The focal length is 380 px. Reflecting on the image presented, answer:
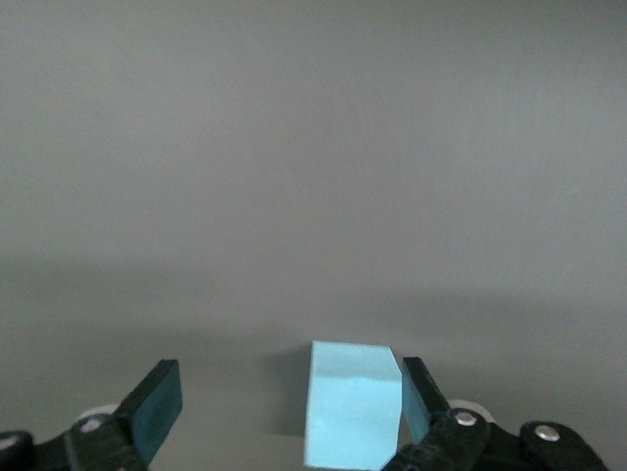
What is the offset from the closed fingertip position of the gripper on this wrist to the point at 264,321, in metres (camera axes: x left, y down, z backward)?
(0.030, 0.001, -0.129)

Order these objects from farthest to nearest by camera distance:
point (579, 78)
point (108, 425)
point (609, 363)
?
point (609, 363) > point (579, 78) > point (108, 425)

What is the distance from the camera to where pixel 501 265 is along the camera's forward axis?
28.9cm

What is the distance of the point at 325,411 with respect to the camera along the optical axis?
23.3 centimetres

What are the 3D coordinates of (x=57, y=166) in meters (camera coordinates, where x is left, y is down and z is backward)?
(0.193, -0.055, -0.280)

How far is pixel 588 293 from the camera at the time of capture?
29.2cm

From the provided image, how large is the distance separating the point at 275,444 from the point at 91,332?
0.559ft

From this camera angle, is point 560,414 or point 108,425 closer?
point 108,425

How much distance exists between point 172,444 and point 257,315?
0.419ft

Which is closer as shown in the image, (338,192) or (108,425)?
(108,425)

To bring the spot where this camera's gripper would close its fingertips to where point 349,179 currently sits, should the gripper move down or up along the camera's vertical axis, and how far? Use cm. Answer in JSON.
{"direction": "up", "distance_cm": 10.7}

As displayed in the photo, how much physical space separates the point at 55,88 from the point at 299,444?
1.077 feet

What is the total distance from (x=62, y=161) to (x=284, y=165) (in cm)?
16.6

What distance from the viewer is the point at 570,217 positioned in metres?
0.286

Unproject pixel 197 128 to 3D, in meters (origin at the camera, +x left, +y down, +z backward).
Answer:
(0.087, -0.082, -0.278)

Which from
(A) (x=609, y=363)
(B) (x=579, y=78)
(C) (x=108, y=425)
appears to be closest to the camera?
(C) (x=108, y=425)

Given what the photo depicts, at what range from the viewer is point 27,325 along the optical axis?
293 millimetres

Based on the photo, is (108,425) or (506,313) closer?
(108,425)

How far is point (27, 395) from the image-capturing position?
0.299m

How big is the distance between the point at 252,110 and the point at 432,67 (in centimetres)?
13.4

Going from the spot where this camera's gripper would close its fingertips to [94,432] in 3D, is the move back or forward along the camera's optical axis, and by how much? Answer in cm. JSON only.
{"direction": "back", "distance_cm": 6.2}

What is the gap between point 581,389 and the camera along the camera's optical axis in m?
0.300

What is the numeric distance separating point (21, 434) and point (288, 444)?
24.0 cm

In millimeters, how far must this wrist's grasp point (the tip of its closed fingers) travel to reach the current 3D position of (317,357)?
107

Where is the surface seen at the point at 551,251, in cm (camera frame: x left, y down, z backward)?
(-18.0, 0.9, -28.8)

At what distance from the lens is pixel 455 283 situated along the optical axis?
0.291 m

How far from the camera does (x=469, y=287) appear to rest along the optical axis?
0.955ft
